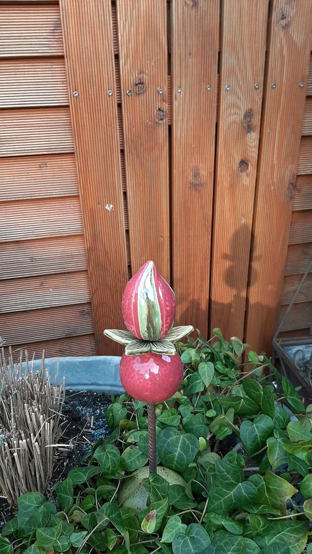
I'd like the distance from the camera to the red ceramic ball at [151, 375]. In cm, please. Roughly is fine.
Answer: Roughly 78 centimetres.
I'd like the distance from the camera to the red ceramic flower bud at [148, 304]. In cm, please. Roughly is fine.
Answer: Roughly 75 centimetres.
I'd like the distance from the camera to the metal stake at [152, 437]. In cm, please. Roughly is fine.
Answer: Roughly 86 centimetres.
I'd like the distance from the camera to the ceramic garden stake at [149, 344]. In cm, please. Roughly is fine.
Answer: Roughly 77 centimetres.
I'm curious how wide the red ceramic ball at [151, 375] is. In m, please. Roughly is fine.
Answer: Approximately 0.09 metres.
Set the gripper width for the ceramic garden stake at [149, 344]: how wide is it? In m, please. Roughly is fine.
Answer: About 0.12 metres.
